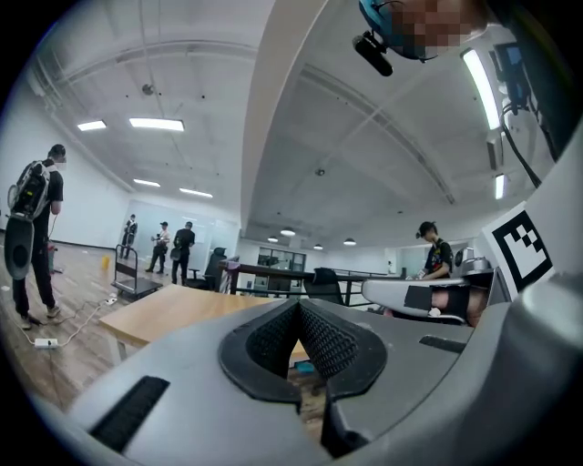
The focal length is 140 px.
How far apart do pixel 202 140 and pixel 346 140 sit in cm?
340.1

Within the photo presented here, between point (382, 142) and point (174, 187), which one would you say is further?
point (174, 187)

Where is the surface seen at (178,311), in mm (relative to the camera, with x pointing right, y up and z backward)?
(-619, -432, -541)

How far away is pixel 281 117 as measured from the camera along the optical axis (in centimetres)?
207.2

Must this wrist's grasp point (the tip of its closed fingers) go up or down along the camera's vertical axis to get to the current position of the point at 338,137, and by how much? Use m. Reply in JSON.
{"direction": "up", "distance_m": 1.891}

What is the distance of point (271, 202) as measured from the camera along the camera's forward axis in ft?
15.88

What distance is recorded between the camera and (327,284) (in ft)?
4.68

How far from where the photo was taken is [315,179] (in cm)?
352.1

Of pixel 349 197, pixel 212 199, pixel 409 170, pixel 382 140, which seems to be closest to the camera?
pixel 382 140

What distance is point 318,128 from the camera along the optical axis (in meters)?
2.20

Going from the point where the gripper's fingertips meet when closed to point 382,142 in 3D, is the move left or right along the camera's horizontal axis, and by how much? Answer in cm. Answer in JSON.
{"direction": "right", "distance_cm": 170.4}

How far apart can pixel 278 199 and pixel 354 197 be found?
2.50 meters

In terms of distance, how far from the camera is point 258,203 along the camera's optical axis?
4945 mm

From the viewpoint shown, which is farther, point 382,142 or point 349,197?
point 349,197

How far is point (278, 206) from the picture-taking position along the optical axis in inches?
196.26

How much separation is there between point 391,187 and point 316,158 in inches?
85.68

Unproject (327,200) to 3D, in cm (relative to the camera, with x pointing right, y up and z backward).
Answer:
(108.9, 99.7, -429.4)

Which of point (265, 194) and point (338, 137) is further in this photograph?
point (265, 194)

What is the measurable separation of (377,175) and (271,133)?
2626 millimetres

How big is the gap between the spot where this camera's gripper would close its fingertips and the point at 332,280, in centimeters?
150.8

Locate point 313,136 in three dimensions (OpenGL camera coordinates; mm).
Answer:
(395, 1885, -2368)

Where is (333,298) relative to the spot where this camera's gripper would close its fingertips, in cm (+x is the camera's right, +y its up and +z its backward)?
(43.0, -68.8, -126.8)

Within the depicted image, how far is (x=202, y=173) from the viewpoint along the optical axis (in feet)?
13.08

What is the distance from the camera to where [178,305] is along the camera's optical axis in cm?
60.6

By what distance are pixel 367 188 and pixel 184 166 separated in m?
5.77

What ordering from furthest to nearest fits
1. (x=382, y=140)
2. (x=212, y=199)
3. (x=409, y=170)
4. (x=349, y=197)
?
1. (x=212, y=199)
2. (x=349, y=197)
3. (x=409, y=170)
4. (x=382, y=140)

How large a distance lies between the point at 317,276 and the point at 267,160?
2.97 meters
